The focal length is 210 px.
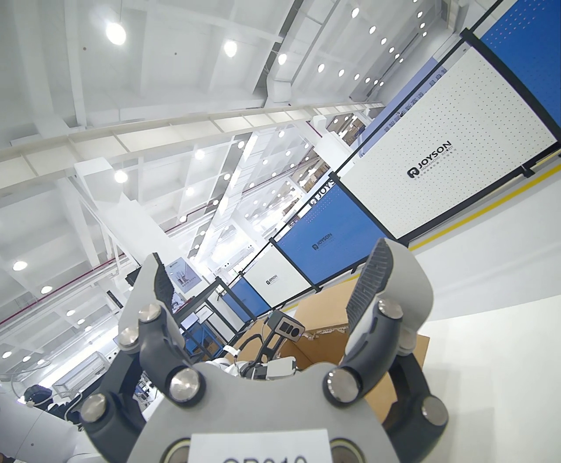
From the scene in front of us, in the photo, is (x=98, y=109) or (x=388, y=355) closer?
(x=388, y=355)

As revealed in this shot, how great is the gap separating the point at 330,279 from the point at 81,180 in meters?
4.07

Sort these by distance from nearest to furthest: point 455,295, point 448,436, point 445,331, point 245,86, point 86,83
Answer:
point 448,436
point 445,331
point 455,295
point 86,83
point 245,86

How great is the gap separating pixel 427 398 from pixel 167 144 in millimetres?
4707

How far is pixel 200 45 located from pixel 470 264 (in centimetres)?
537.1

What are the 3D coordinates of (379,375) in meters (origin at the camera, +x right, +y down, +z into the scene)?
(0.031, 0.045, 0.061)

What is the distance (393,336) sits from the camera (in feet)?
0.22

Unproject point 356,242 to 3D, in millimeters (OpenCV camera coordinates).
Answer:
(1024, 220, 2659)

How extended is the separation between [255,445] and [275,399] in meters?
0.01

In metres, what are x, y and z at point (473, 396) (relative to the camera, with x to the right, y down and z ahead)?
(0.298, 0.256, 0.283)

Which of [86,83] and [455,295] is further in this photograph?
[86,83]

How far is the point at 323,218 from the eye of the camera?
2773 millimetres

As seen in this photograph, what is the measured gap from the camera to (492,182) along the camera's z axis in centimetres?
163.9

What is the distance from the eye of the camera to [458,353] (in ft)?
1.17

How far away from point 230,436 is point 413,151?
7.758 feet

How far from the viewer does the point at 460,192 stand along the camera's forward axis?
5.932ft

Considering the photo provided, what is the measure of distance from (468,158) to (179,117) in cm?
491.3

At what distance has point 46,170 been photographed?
291.9 centimetres

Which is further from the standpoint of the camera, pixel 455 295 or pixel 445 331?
pixel 455 295

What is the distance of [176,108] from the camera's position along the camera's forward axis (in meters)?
4.59

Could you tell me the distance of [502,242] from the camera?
1.25 m

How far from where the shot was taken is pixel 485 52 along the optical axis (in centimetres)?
128.9

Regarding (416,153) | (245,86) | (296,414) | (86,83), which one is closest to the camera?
(296,414)
